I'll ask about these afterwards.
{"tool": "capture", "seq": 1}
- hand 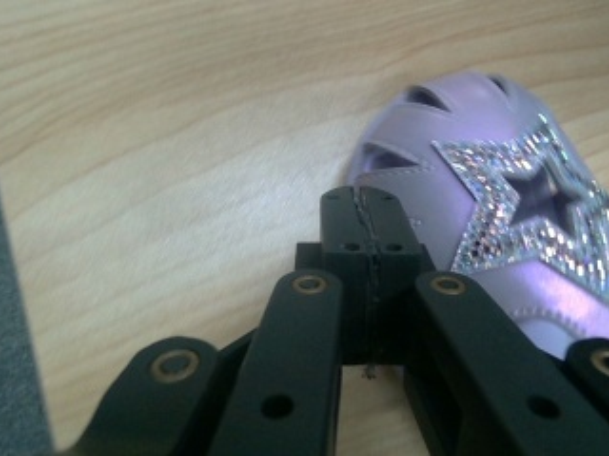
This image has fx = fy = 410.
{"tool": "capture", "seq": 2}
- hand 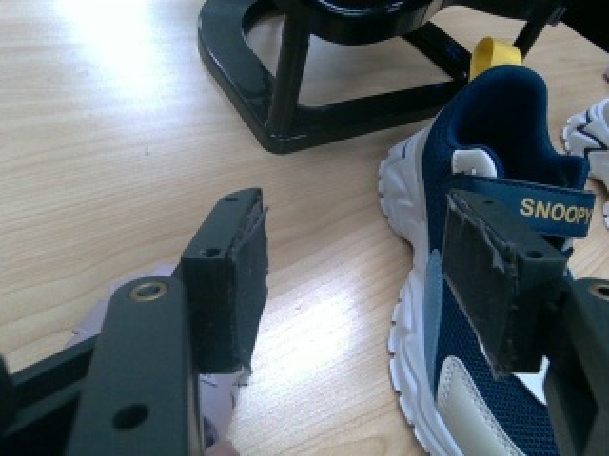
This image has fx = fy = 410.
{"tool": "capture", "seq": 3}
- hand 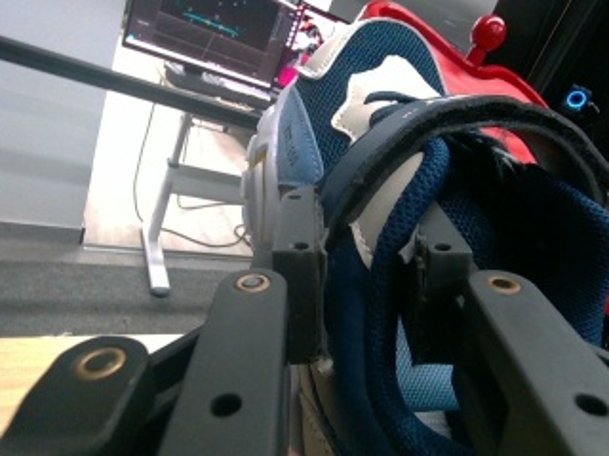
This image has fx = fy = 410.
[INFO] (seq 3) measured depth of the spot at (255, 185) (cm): 16.7
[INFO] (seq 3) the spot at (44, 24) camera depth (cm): 127.7
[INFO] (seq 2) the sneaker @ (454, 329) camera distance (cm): 17.4
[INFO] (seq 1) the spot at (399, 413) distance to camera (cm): 12.4
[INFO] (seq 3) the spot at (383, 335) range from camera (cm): 9.0
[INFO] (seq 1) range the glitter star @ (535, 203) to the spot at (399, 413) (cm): 7.4
